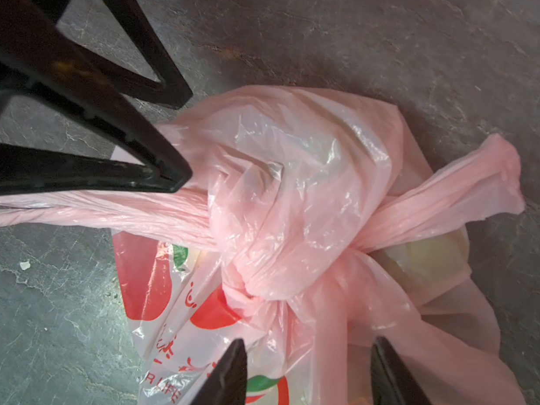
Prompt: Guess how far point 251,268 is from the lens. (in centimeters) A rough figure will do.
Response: 14 centimeters

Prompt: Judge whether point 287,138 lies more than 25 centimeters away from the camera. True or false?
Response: false

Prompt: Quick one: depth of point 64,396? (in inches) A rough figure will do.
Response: 10 inches

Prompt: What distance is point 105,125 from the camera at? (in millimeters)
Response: 94 millimeters

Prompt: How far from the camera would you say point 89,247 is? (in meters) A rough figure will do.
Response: 0.27 meters

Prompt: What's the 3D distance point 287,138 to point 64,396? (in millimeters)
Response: 257 millimeters

